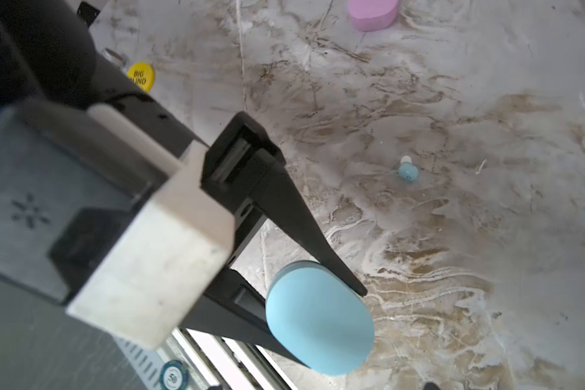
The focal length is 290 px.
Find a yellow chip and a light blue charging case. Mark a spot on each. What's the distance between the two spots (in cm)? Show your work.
Yellow chip: pixel (145, 76), depth ≈ 43.9 cm
Light blue charging case: pixel (318, 316), depth ≈ 13.9 cm
Gap in the image plane ≈ 37.1 cm
Depth gap = 43.9 - 13.9 = 30.0 cm
Distance = √(gap in the image plane² + depth gap²) = √(37.1² + 30.0²) = 47.7 cm
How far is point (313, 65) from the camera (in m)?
0.377
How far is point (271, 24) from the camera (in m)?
0.400
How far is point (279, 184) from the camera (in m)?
0.137
